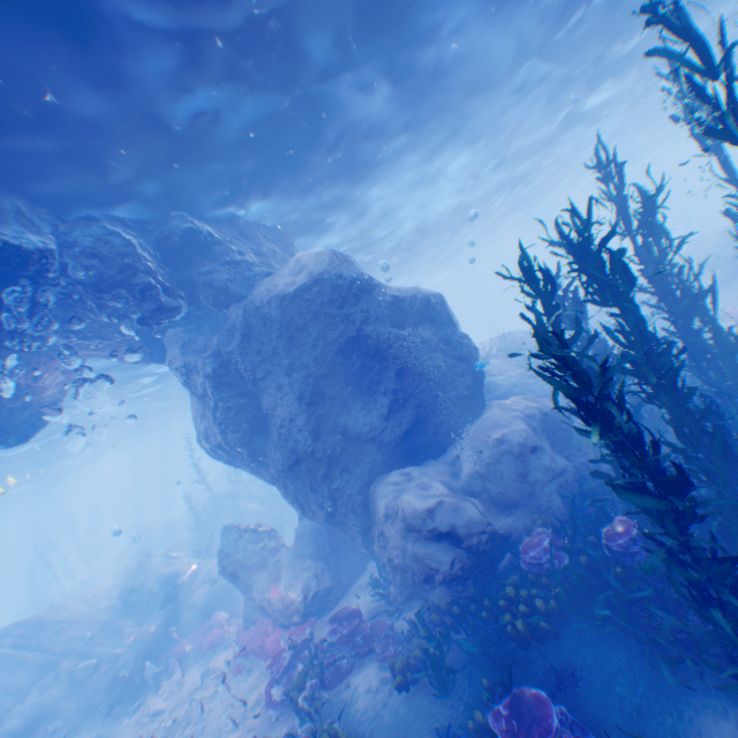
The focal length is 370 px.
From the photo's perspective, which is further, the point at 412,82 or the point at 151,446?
the point at 151,446

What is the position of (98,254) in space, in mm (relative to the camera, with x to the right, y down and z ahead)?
(-6332, -2687, 8641)

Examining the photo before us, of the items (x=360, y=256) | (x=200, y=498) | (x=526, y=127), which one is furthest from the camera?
(x=200, y=498)

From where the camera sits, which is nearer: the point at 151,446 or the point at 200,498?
the point at 200,498

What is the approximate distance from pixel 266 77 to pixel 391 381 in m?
7.91

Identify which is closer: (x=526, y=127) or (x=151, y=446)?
(x=526, y=127)

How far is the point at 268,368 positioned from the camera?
35.4ft

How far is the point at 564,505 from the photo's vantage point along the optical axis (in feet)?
29.9

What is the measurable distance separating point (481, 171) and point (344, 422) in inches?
671

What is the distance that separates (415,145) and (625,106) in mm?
18263

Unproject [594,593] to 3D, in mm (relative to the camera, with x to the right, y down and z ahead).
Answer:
(4176, 4155, 6836)

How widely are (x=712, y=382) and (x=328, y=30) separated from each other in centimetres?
1104

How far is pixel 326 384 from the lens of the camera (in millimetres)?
10867

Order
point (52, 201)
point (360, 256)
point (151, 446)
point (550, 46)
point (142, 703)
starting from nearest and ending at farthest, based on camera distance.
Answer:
point (52, 201), point (550, 46), point (142, 703), point (360, 256), point (151, 446)

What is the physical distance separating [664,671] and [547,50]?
16.9 meters

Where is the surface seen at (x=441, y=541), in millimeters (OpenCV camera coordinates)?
(1634, 3909, 8367)

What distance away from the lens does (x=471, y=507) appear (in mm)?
8336

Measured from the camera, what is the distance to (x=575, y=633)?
22.3 ft

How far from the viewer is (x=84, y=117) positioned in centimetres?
678

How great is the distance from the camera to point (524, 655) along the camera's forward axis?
7.07 meters

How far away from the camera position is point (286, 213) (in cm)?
1377

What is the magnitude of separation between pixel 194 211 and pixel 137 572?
926 inches

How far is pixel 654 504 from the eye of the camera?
427cm
